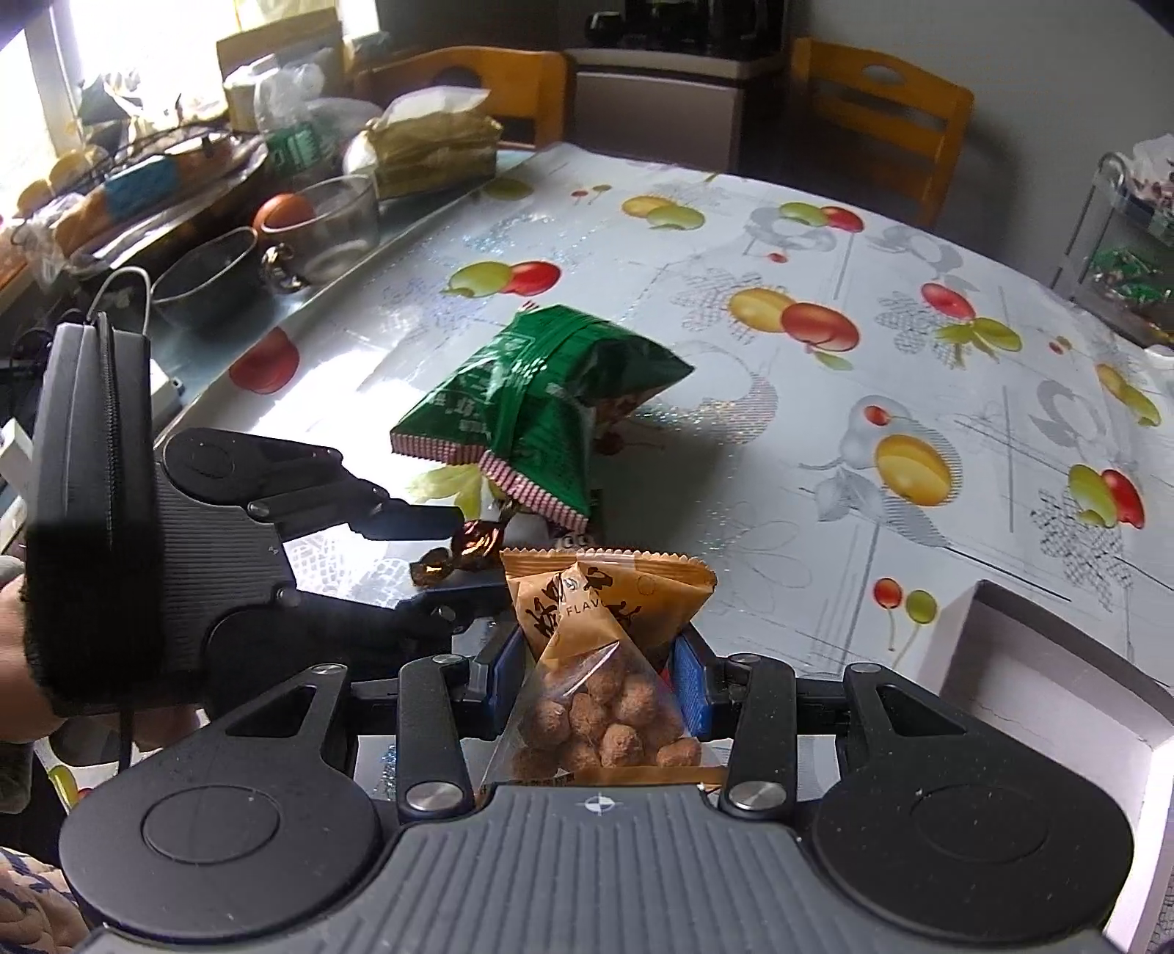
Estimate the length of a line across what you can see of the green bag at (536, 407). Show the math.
Physical size ≈ 9.7 cm
Endpoints: (489, 481), (596, 317)
Size in the image = √((596 − 489)² + (481 − 317)²) = 196 px
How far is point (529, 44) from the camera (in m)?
1.079
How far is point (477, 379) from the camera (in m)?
0.247
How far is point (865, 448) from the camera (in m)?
0.302
